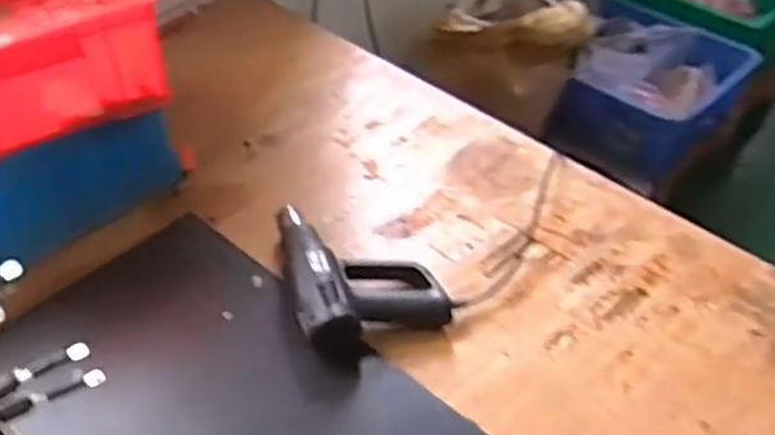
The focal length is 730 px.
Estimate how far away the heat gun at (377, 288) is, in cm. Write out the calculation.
Edge pixels: (278, 244), (452, 322)
Real size ≈ 23.9 cm
Size in the image = sqrt((452 - 278)^2 + (322 - 244)^2) = 191 px
Distance = focal length * real size / size in the image = 730 * 23.9 / 191 = 91.3 cm
